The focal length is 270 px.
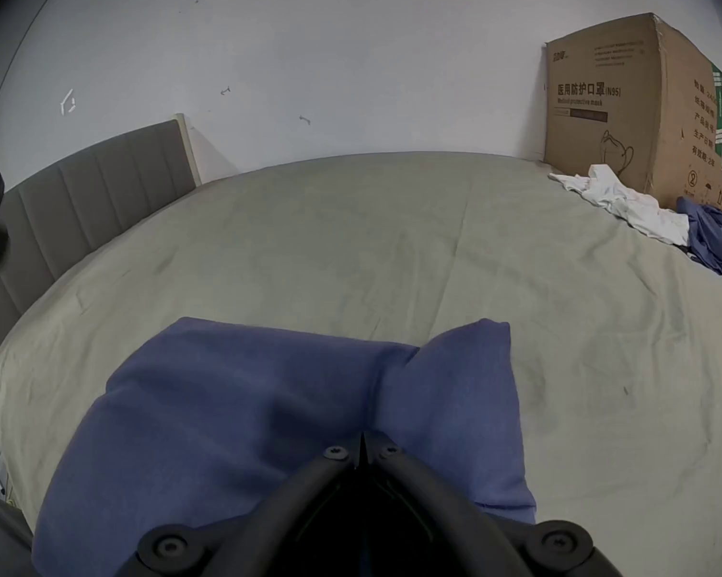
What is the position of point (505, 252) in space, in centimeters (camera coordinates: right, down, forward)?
(14.7, -3.9, 25.4)

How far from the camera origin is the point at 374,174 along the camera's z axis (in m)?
0.589

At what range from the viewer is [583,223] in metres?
0.317

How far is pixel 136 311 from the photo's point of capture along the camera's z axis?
0.245 meters

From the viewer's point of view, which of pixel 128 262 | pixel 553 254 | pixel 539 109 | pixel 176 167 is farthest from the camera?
pixel 176 167

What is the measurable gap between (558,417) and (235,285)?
0.284m

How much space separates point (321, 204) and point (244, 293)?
9.66 inches

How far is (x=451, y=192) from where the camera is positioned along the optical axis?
43.4 cm

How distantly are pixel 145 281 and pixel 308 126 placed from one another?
0.905 m

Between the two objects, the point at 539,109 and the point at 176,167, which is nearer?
the point at 539,109

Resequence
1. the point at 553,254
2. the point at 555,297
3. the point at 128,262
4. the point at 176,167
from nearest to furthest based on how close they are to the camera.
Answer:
1. the point at 555,297
2. the point at 553,254
3. the point at 128,262
4. the point at 176,167

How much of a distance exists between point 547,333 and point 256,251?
308 mm

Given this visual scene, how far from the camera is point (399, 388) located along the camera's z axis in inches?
4.51

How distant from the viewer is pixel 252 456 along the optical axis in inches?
3.96

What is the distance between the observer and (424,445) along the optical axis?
0.314 feet

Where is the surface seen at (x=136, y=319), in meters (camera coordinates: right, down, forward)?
(-0.245, 0.027, 0.231)

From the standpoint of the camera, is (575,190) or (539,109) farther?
(539,109)

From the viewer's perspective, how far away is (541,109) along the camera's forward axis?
2.422 ft

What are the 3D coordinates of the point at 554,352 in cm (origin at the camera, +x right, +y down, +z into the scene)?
(12.7, 3.9, 14.5)

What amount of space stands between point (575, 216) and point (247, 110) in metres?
1.185

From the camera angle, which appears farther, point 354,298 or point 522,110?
point 522,110

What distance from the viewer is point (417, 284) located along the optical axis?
0.220 meters

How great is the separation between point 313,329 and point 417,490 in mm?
142
